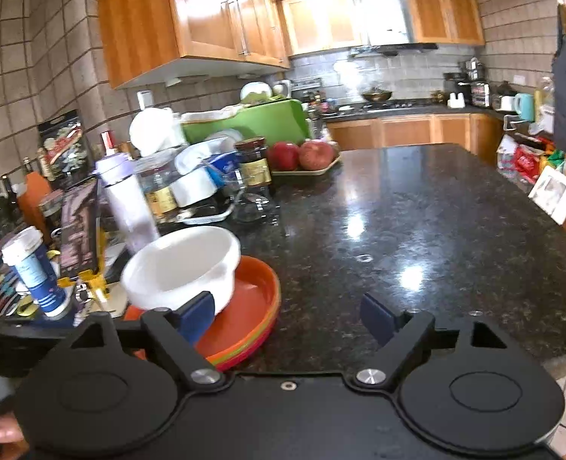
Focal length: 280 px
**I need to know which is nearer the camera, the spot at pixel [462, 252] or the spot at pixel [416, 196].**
spot at pixel [462, 252]

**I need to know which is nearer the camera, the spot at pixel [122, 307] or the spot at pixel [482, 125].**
spot at pixel [122, 307]

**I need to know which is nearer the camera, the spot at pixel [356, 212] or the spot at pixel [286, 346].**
spot at pixel [286, 346]

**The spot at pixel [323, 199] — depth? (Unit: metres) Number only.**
0.548

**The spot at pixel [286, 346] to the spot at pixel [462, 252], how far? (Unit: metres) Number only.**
0.253

